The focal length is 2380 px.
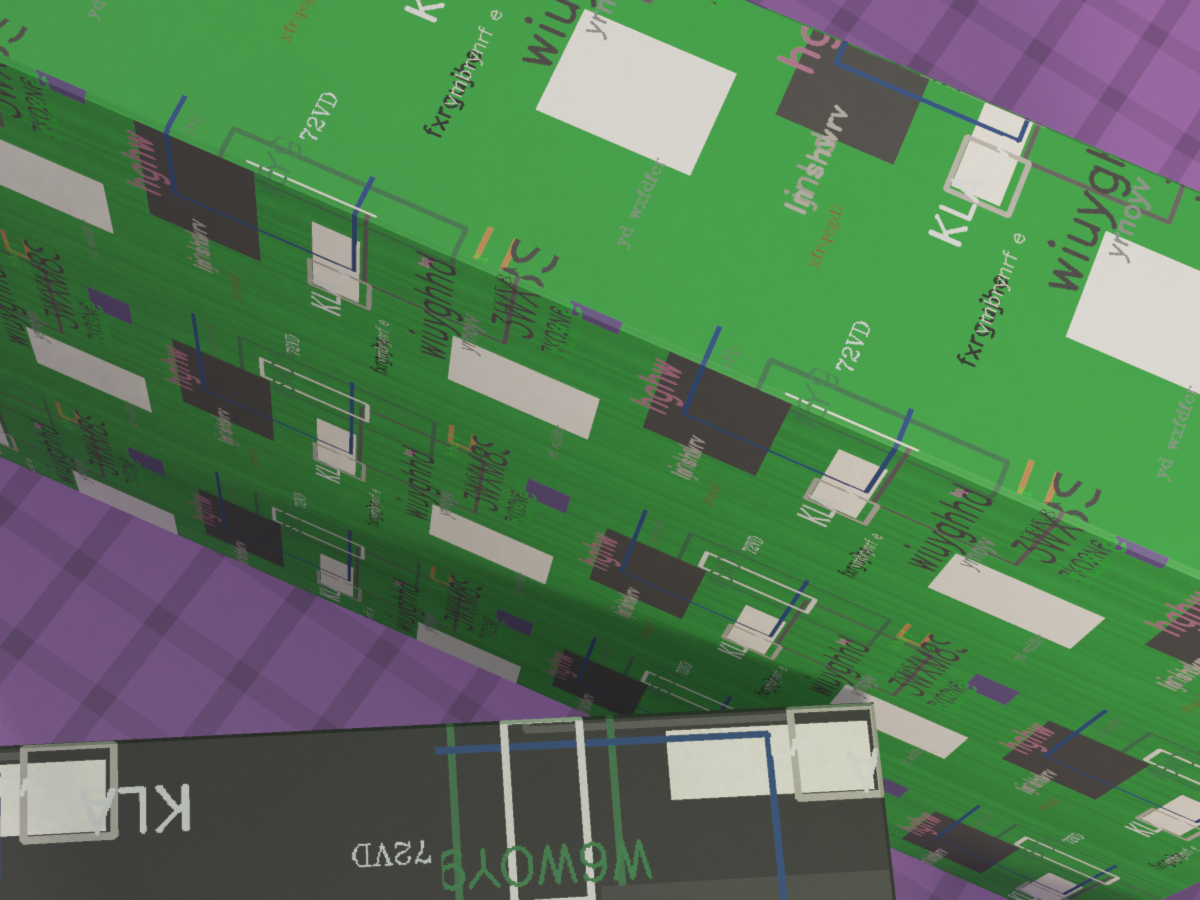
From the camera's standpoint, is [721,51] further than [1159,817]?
No

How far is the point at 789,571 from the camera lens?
0.367 m

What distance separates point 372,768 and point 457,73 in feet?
0.413

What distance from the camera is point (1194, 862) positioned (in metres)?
0.416

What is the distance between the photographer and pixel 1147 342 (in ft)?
1.043

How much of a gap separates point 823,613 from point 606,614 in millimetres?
58

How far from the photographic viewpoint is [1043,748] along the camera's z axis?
39.4 cm

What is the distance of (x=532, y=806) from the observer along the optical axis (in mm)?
391

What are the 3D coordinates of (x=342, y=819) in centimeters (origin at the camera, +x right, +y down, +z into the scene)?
(-4.2, 6.0, 38.7)

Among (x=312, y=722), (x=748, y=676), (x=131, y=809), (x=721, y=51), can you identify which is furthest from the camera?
(x=312, y=722)

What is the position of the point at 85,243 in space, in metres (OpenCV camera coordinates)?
(-0.079, -0.032, 0.363)

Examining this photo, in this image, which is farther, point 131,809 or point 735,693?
point 735,693

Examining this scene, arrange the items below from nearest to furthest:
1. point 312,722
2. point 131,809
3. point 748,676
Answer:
1. point 131,809
2. point 748,676
3. point 312,722

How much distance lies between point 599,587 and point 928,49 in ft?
0.655

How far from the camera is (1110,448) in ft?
1.024

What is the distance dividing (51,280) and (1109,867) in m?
0.218

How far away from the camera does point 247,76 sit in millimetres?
317

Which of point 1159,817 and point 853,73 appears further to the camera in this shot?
point 1159,817

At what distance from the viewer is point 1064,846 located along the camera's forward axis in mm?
439

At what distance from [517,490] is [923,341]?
0.303 ft

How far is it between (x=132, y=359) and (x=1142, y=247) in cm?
17.4

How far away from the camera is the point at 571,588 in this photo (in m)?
0.420

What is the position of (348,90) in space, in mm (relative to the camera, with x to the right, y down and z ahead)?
(-34, -48, 318)
